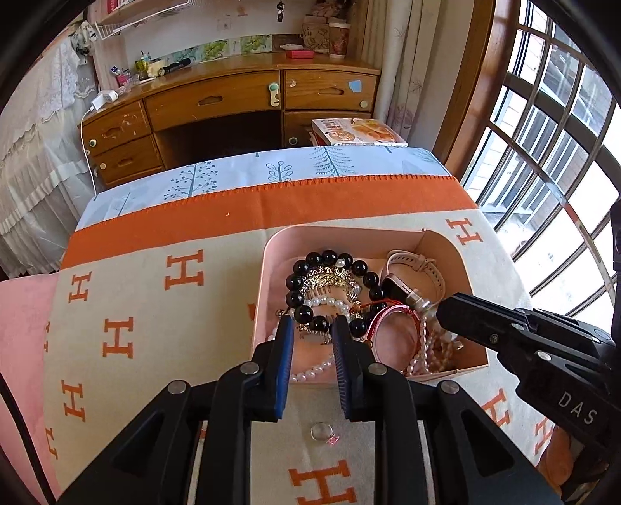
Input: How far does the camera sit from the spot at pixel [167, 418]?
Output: It's about 0.047 m away.
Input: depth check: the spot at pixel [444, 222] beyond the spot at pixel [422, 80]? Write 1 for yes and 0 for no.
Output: 0
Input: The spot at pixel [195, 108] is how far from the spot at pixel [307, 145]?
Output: Somewhere around 0.447 m.
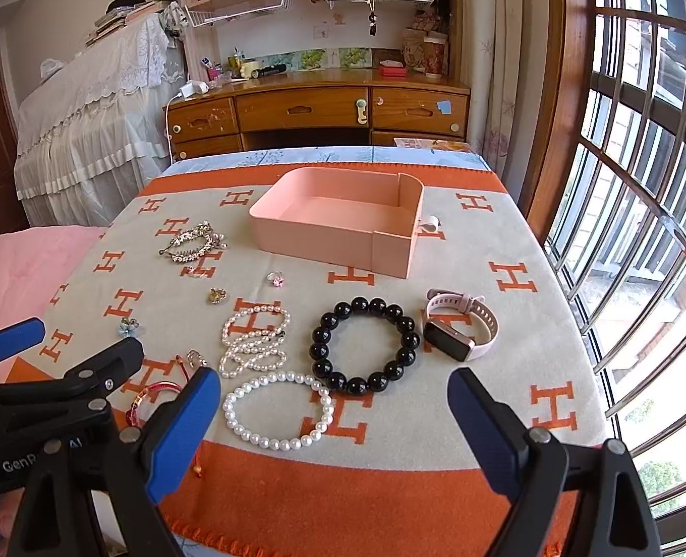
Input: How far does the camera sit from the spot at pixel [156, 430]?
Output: It's about 0.067 m away.
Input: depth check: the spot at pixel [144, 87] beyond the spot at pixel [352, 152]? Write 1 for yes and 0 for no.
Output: 1
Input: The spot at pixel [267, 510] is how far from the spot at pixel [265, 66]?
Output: Somewhere around 1.704 m.
